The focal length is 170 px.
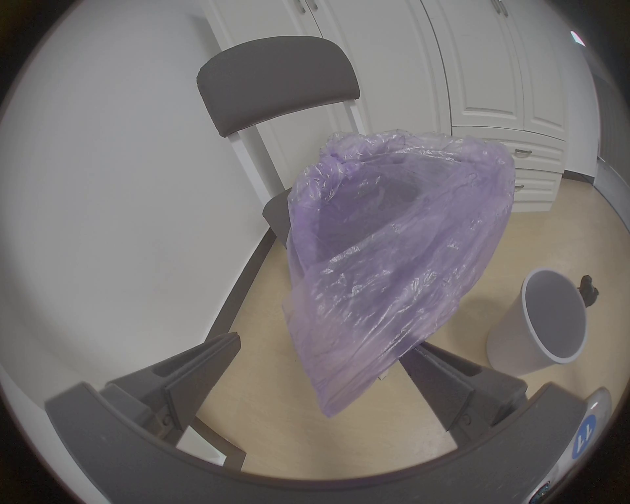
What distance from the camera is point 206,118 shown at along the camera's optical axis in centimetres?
59.0

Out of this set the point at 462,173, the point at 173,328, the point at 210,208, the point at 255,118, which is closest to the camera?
the point at 462,173

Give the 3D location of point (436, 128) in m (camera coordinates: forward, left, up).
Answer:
(0.479, -0.474, 0.484)

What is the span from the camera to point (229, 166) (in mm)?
750

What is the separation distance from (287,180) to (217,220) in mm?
385

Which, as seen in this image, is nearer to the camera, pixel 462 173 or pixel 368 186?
pixel 462 173

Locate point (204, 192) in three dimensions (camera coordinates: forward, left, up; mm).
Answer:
(628, 472, 258)

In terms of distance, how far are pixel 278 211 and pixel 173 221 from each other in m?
0.487

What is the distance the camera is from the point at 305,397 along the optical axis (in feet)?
1.338

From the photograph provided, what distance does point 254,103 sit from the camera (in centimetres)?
26.4

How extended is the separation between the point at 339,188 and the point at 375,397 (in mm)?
513

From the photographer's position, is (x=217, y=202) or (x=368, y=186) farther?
(x=217, y=202)

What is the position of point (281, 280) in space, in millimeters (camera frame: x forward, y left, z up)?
(806, 162, -135)

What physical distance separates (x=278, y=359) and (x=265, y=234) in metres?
0.702

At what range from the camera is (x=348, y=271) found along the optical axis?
0.103m

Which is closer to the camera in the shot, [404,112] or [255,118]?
[255,118]

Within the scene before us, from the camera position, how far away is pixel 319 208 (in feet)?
0.689

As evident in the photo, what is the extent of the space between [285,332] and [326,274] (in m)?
0.578

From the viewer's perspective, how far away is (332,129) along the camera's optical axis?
1.953 ft

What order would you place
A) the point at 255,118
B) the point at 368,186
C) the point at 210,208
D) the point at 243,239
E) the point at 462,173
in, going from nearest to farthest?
the point at 462,173, the point at 368,186, the point at 255,118, the point at 210,208, the point at 243,239

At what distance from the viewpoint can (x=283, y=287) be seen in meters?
0.765

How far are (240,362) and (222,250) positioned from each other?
0.476 m

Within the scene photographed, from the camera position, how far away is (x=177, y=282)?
19.77 inches
